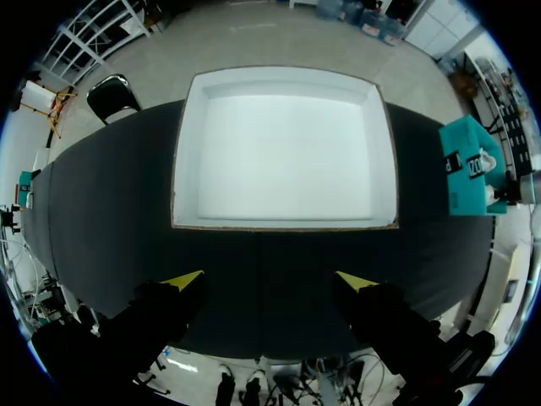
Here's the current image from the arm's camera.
**Question:** distance camera the spot at (250, 282)
Roughly is fine.
**Answer:** Roughly 350 mm

**Question:** How far back from the lens is the spot at (330, 98)? Roughly is fine.
**Answer:** Roughly 343 mm

**Question:** What depth would a depth sensor at the camera report for the spot at (237, 98)? Roughly is fine.
**Answer:** Roughly 347 mm

**Question:** How much distance separates the camera from the spot at (391, 111)? Roughly is fine.
**Answer:** Roughly 350 mm

**Question:** Along the viewing direction, how far away is the spot at (201, 249)? Roughly is fine.
**Answer:** Roughly 350 mm

**Question:** Is the spot at (278, 275) more distant from the camera than 670 mm?
**Answer:** No

